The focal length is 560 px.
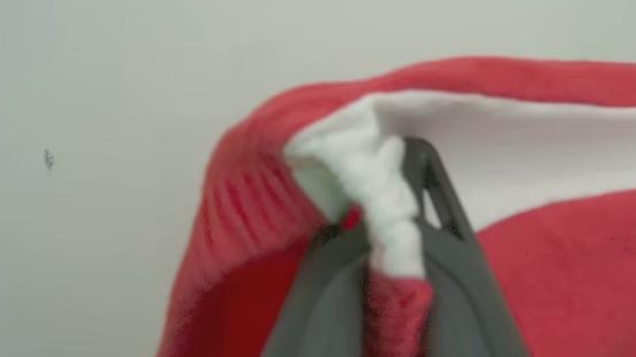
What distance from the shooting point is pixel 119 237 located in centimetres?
28.1

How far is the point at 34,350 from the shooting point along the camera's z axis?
11.09 inches

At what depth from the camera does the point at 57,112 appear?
0.809 ft

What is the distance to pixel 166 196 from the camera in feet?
0.934

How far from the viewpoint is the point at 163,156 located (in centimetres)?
27.7

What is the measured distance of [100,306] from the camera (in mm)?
289
